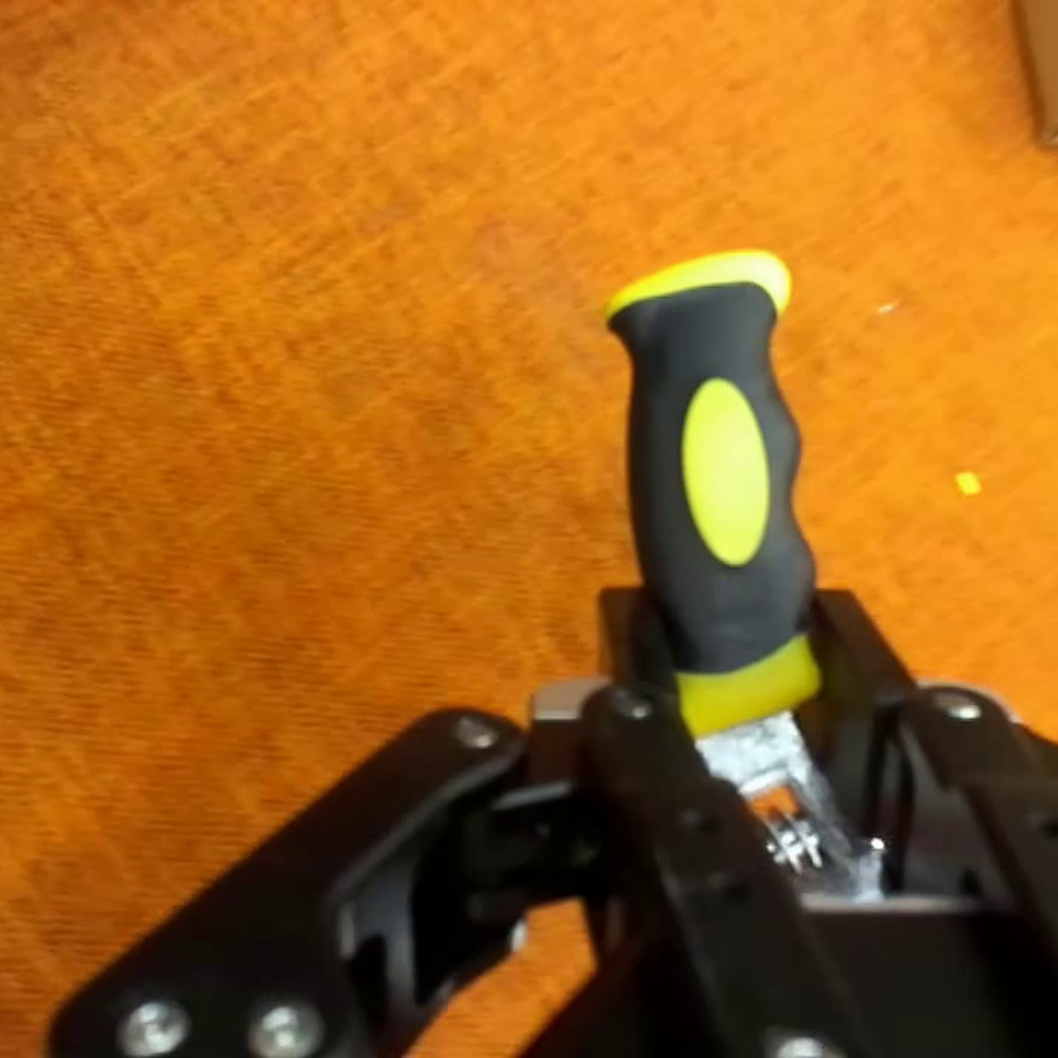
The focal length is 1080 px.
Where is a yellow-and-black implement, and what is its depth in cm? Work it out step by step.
Position in the image: (723, 470)
Endpoints: (640, 600), (812, 572)
Size in pixels = √((812 - 640)² + (600 - 572)²) = 174 px
True size ≈ 2.7 cm
Depth = focal length · true size / size in pixels = 1080 · 2.7 / 174 = 16.8 cm
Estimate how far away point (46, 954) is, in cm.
21.1
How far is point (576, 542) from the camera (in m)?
0.262
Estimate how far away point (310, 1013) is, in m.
0.084
